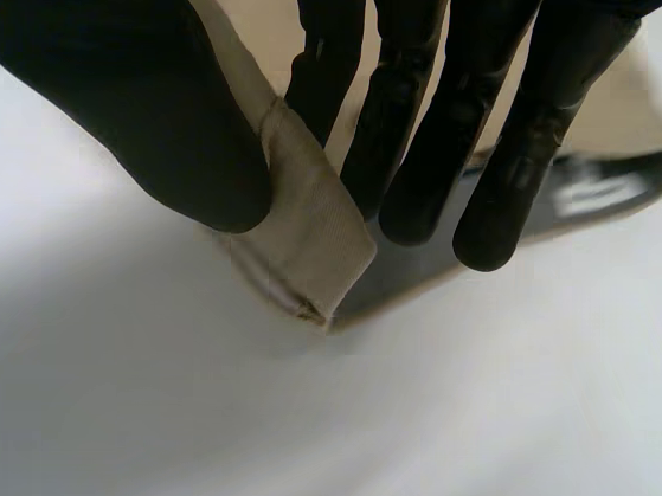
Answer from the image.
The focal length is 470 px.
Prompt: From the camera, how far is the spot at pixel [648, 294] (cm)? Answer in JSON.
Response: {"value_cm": 29.0}

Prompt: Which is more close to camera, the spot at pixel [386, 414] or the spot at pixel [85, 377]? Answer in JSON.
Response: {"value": "spot at pixel [85, 377]"}

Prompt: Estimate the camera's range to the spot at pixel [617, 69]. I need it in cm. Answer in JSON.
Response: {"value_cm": 38.0}

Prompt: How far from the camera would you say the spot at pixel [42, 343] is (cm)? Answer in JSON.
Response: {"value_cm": 17.5}

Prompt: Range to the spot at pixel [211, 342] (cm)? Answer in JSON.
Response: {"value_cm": 19.2}

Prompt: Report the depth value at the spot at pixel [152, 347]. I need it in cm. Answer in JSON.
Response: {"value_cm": 18.5}

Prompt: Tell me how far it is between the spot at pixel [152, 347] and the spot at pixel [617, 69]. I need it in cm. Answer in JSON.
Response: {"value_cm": 41.0}

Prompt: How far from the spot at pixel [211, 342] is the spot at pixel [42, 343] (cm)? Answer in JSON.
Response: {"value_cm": 6.2}

